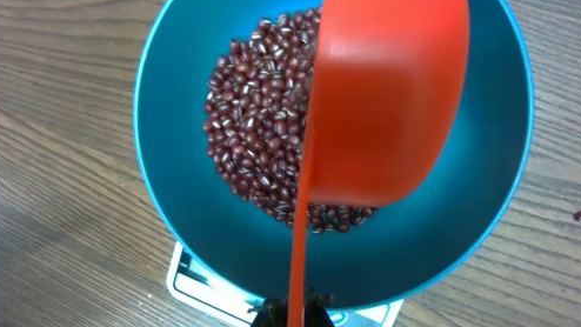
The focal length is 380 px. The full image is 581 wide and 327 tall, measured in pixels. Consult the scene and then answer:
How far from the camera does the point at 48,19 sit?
0.307 metres

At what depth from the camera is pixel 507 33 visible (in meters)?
0.143

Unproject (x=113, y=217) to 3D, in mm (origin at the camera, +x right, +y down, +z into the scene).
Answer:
(-136, 41, 295)

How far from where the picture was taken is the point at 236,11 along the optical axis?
0.651 ft

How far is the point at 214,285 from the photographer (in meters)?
0.259

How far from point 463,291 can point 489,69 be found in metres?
0.149

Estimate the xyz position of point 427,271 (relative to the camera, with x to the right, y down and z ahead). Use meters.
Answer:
(0.056, 0.044, 0.153)

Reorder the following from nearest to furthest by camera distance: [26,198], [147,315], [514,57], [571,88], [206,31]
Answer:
1. [514,57]
2. [206,31]
3. [571,88]
4. [147,315]
5. [26,198]

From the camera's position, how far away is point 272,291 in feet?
0.547

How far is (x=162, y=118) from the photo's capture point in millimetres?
188

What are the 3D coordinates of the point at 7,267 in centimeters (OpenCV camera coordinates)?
(-23.3, 8.6, 31.6)

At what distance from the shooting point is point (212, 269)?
168 millimetres

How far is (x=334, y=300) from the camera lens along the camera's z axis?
0.160 metres

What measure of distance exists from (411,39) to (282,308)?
0.243ft

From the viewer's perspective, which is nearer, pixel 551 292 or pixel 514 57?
pixel 514 57

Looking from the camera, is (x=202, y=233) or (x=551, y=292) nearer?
(x=202, y=233)

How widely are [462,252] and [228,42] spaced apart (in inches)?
6.09

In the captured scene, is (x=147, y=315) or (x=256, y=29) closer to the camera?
(x=256, y=29)

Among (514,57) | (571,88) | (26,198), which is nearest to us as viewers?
(514,57)

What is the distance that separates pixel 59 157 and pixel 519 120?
314 mm

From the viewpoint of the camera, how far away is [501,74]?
0.504 feet

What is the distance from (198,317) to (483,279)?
20.1 centimetres

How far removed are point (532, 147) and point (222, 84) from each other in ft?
0.629
